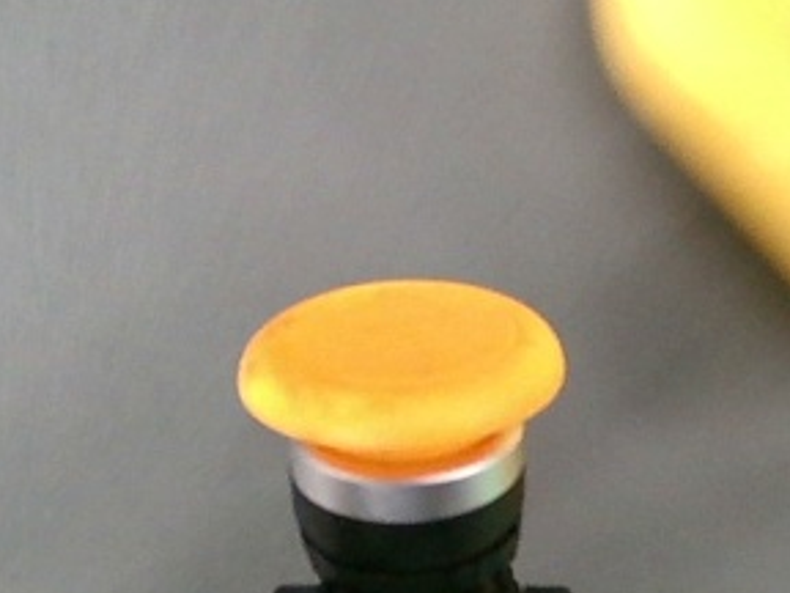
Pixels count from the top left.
the orange-capped button est. width ... 1.4 inches
the orange-capped button camera depth ... 4.6 inches
